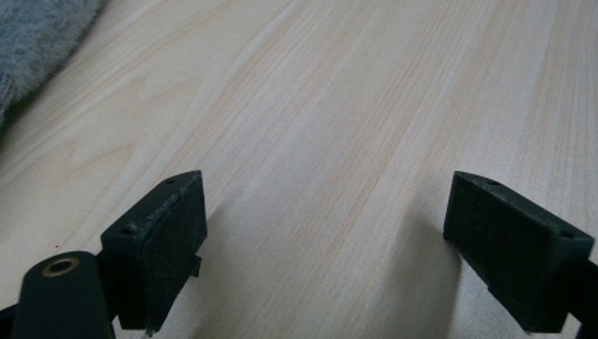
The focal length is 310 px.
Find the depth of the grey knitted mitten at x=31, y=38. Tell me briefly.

Close to 0.122m.

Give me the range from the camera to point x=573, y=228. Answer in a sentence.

Point x=573, y=228 sits about 0.062m away.

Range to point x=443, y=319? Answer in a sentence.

Point x=443, y=319 sits about 0.093m away.

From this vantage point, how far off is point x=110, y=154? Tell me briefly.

Around 0.119m.

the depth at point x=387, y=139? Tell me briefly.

Roughly 0.122m from the viewpoint.

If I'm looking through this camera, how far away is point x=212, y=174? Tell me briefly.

Depth: 0.115m.

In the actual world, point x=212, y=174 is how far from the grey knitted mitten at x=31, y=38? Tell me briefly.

About 0.093m.

